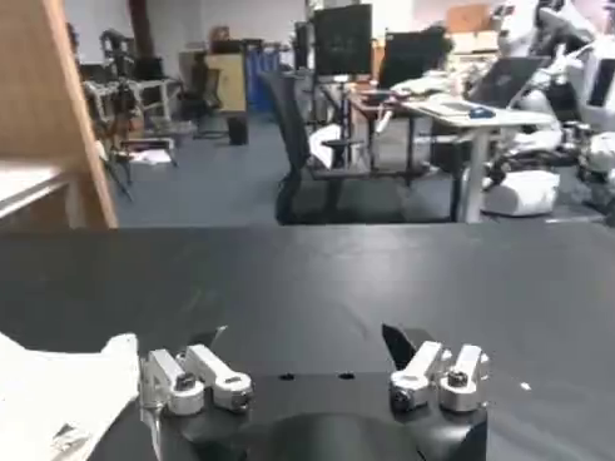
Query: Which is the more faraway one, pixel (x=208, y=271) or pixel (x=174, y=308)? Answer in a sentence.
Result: Looking at pixel (x=208, y=271) and pixel (x=174, y=308), the one further back is pixel (x=208, y=271).
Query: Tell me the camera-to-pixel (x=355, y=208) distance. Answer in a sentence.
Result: The camera is separated from pixel (x=355, y=208) by 1.66 metres.
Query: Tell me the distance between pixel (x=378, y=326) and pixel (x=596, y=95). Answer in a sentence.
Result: Between pixel (x=378, y=326) and pixel (x=596, y=95), the distance is 1.78 metres.
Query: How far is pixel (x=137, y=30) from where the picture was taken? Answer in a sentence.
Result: Pixel (x=137, y=30) is at a depth of 6.27 metres.
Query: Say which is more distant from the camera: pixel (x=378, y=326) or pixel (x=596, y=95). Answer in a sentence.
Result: Between pixel (x=378, y=326) and pixel (x=596, y=95), the greater distance from the camera belongs to pixel (x=596, y=95).
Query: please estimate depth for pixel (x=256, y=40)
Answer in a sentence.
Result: Measured from the camera, pixel (x=256, y=40) is 6.51 metres away.
